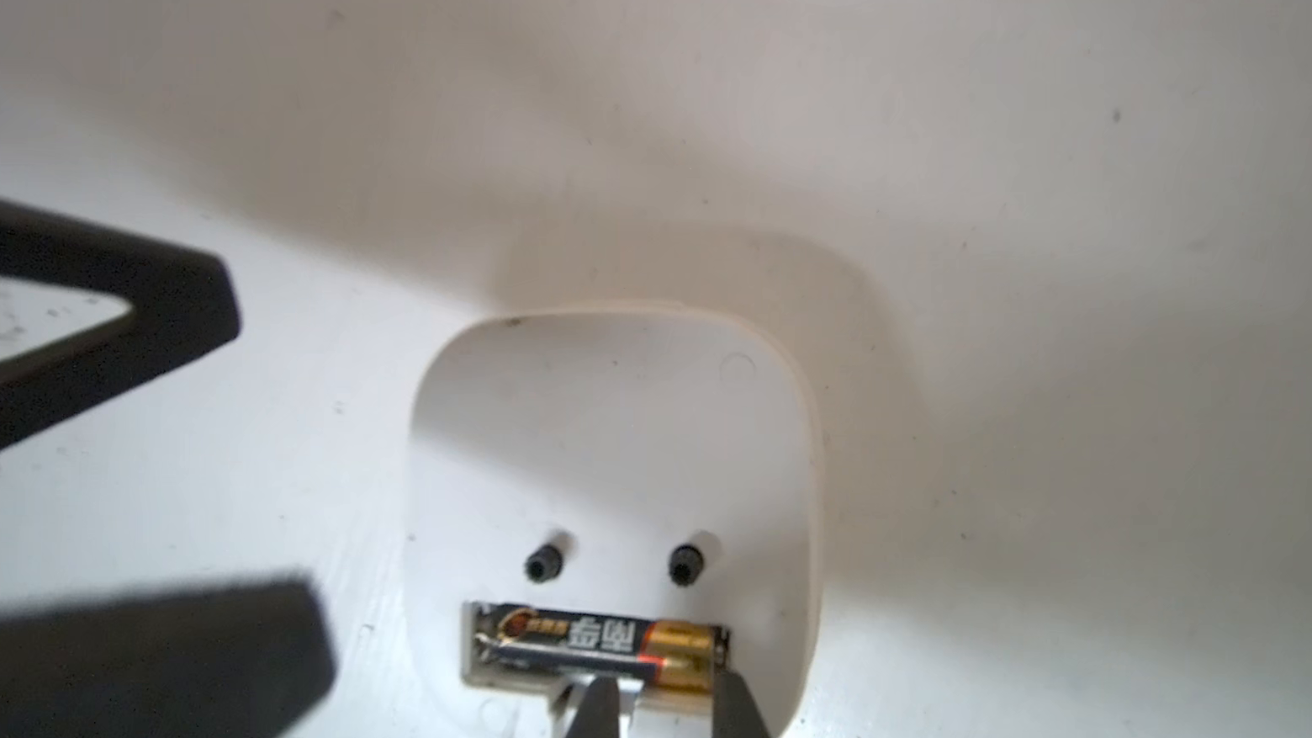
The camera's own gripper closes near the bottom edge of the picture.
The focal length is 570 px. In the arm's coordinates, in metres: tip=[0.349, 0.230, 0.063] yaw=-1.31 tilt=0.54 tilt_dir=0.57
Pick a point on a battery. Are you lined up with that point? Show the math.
Battery: at (672, 655)
Where the gripper would land: (684, 640)
Offset right in the image: about -0.003 m
Offset up in the image: about -0.003 m
Image right, in the arm's axes = (cos(yaw), sin(yaw)) = (cos(-1.31), sin(-1.31)) = (0.258, -0.966)
Image up, in the arm's axes = (-sin(yaw), cos(yaw)) = (0.966, 0.258)
Move = offset right * image right + offset up * image up = -0.003 * (0.258, -0.966) + (-0.003) * (0.966, 0.258) = (-0.004, 0.002) m
New position = tip + move = (0.349, 0.230) + (-0.004, 0.002) = (0.345, 0.232) m
Length of the move = sqrt((-0.004)^2 + 0.002^2) = 0.004 m
Lined up (within 0.02 m)? 0.004 < 0.02, so yes
